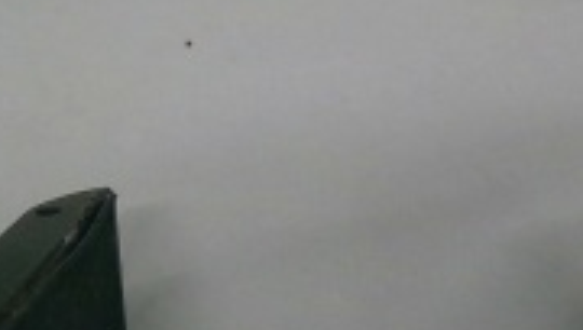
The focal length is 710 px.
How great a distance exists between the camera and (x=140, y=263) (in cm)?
14.6

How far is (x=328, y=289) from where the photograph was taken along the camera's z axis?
0.490ft

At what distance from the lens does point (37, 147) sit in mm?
161

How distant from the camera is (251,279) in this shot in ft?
0.489

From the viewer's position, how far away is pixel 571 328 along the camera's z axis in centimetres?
14.7

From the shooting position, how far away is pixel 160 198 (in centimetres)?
15.7

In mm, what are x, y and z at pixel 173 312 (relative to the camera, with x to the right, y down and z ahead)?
(-23, 29, 137)

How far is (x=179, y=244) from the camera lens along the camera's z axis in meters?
0.151

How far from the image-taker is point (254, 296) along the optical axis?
14.7 centimetres

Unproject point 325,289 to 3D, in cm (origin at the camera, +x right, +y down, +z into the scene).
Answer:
(0.7, 2.7, 14.9)

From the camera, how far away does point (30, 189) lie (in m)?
0.156

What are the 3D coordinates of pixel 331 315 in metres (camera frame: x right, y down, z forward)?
(0.009, 0.032, 0.147)
